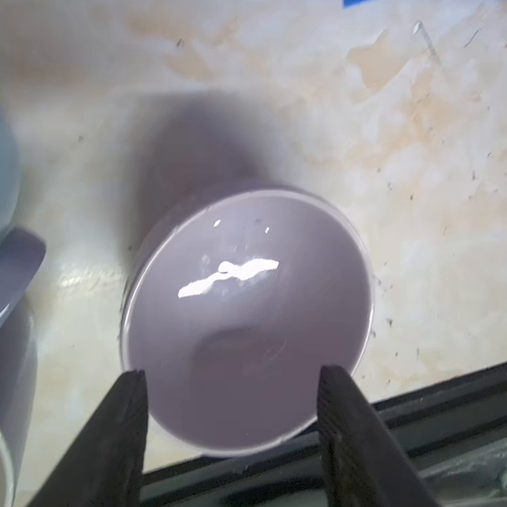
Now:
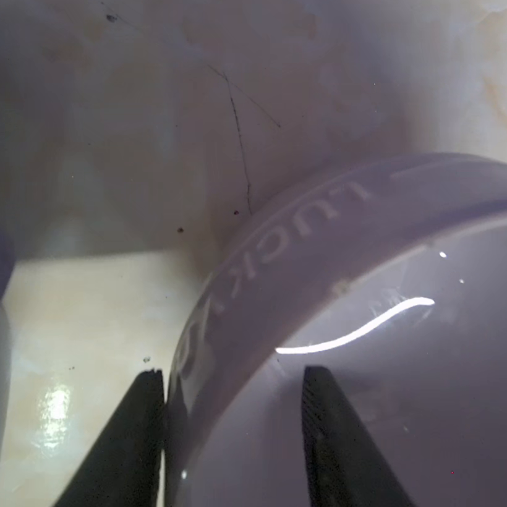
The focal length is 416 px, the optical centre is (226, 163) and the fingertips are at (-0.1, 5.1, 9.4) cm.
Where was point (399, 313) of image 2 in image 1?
[256, 274]
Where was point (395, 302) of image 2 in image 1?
[240, 261]
